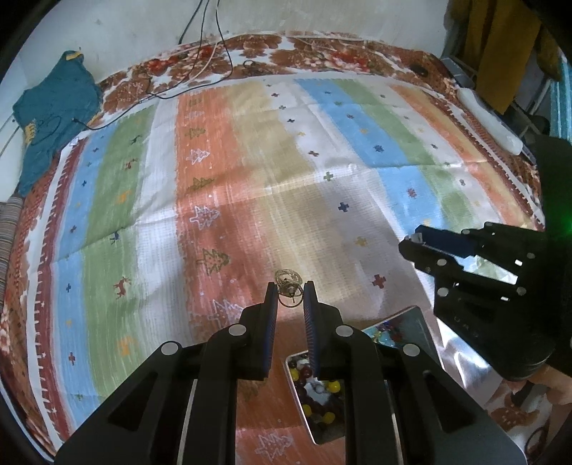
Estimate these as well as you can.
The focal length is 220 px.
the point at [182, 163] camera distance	32.6 cm.
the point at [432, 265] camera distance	12.6 cm.
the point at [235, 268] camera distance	25.4 cm.
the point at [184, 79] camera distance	47.6 cm.
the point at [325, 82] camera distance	50.9 cm.
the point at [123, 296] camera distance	21.7 cm.
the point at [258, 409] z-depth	17.4 cm.
